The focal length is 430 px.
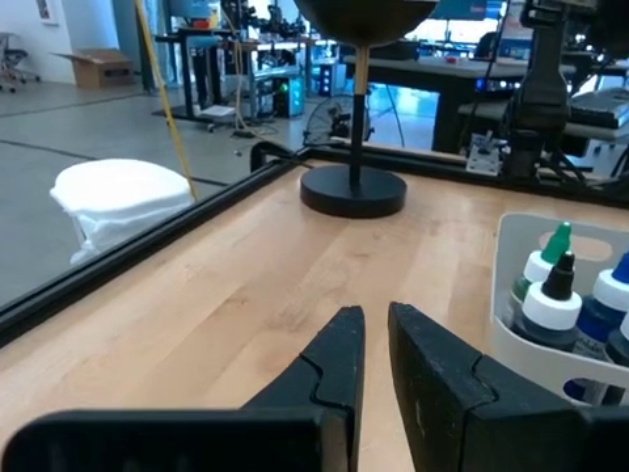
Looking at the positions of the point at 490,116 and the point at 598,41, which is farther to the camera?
the point at 490,116

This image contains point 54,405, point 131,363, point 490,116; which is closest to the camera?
point 54,405

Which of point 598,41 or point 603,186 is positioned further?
point 603,186

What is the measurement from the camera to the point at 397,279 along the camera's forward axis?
1.418 feet

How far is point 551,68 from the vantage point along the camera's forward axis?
611 mm

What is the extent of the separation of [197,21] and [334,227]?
4.304 meters

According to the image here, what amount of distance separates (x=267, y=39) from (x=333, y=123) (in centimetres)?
166.1

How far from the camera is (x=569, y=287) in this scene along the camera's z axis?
0.728ft

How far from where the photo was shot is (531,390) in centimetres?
6.1

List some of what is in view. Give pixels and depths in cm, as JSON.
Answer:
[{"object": "tray", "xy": [507, 333], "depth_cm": 22.8}]

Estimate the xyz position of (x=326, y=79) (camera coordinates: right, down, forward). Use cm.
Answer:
(14.4, -174.5, 474.1)

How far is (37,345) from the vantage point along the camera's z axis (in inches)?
12.98

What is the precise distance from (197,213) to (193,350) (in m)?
0.236

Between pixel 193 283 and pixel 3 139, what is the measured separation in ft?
13.885

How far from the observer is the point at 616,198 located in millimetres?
641

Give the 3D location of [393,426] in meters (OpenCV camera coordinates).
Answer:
(0.052, 0.124, 0.271)

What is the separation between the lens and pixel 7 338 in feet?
1.087

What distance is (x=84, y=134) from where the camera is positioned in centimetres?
397.1
